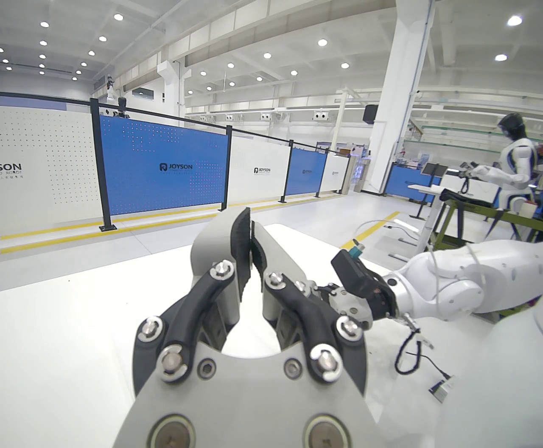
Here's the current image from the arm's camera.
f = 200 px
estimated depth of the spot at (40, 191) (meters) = 1.5
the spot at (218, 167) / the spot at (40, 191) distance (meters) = 1.7
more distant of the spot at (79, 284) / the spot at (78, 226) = spot at (78, 226)
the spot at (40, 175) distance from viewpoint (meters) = 1.5
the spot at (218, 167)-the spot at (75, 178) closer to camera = spot at (75, 178)
